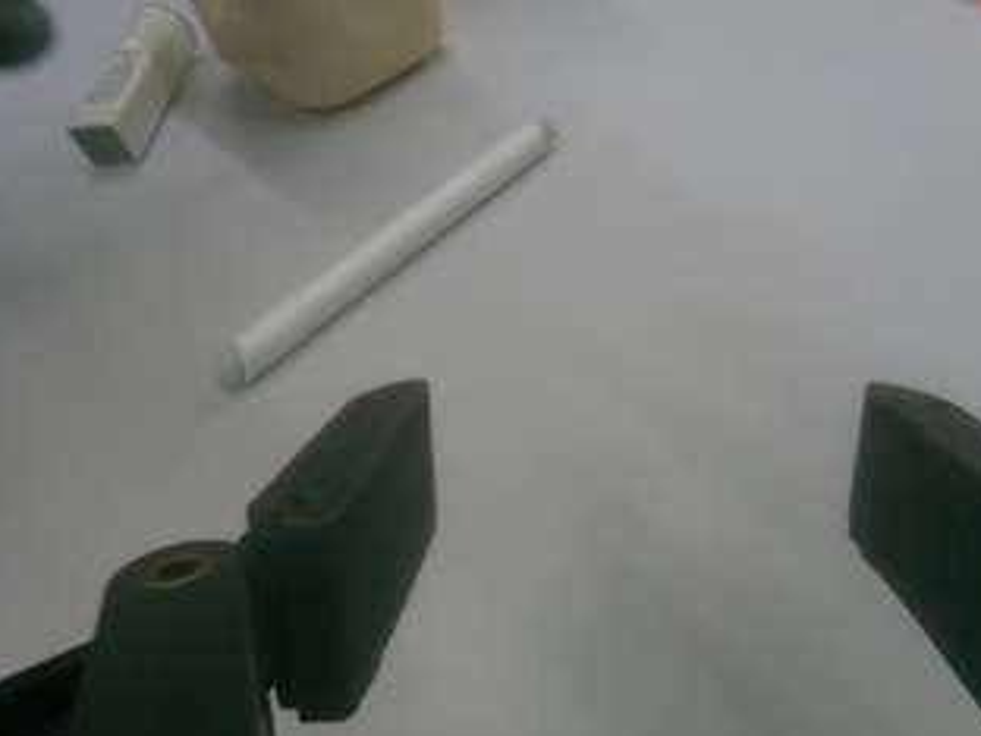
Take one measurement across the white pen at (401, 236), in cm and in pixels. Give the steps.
Physical span ≈ 14.6 cm
Opposite edges: (220, 376), (549, 122)
Span in pixels = √((549 - 220)² + (376 - 122)²) = 416 px
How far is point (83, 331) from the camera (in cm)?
22.2
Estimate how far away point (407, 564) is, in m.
0.085
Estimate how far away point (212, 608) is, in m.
0.060
